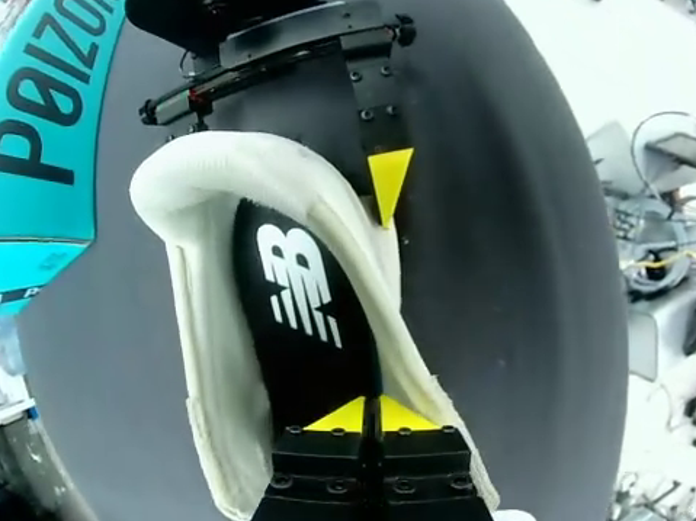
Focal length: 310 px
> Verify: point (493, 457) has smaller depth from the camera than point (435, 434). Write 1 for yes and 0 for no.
0
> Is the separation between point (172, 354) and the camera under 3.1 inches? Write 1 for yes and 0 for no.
0
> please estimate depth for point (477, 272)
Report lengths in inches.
6.4
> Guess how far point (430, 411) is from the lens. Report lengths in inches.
3.8
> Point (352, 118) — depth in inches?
6.9
